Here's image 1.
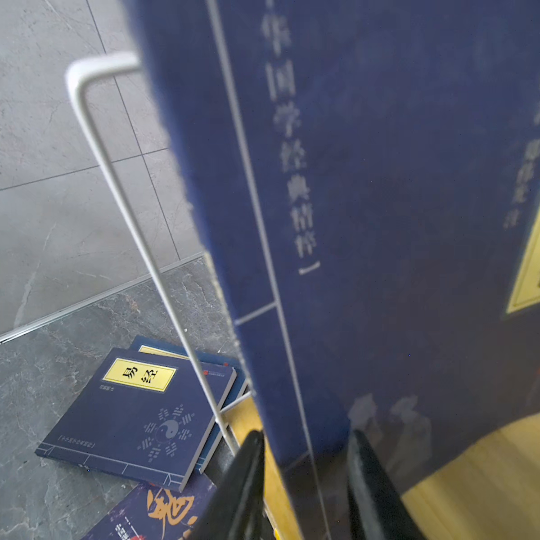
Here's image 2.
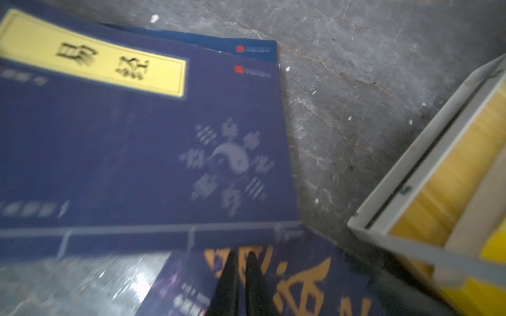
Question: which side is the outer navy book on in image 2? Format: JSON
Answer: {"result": "left"}

